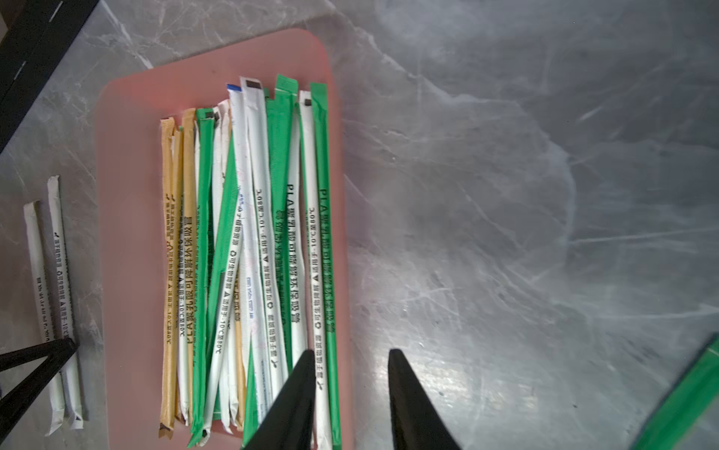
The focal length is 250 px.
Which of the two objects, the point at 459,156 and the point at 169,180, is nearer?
the point at 459,156

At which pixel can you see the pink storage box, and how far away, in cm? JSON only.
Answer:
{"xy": [128, 194], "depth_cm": 20.4}

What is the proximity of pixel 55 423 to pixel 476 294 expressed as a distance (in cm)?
43.6

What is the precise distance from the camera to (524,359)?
14.5 cm

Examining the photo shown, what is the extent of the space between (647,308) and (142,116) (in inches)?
14.00

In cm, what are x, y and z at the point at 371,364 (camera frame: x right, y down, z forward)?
(1.3, 9.0, 17.0)

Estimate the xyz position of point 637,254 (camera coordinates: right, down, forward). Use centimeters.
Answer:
(14.7, 1.6, 13.0)

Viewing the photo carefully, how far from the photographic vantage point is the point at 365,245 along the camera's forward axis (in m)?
0.17

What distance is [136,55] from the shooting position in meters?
0.23

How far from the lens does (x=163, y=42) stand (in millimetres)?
222

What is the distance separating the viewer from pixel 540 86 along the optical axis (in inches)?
5.54

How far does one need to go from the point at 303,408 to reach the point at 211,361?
6.27 inches

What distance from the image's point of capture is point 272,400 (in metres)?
0.17

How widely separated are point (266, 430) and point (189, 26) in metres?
0.28

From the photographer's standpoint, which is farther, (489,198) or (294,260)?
(294,260)

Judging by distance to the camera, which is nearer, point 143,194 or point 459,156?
point 459,156

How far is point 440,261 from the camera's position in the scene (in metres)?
0.16

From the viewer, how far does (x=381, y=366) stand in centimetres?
16.8
